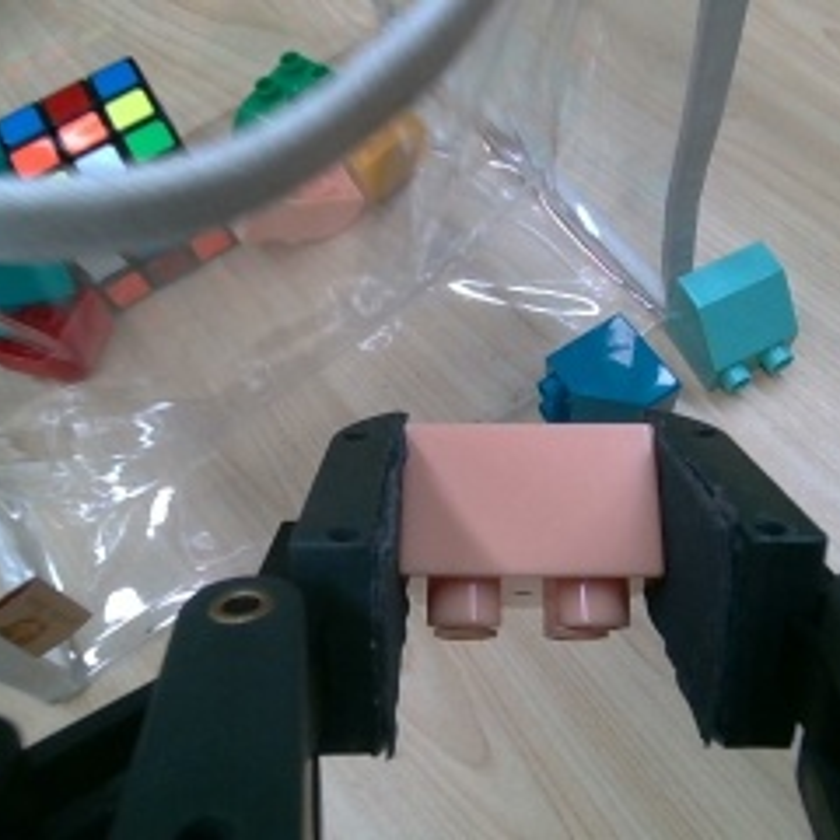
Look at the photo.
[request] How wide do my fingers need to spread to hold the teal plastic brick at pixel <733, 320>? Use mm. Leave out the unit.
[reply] 37
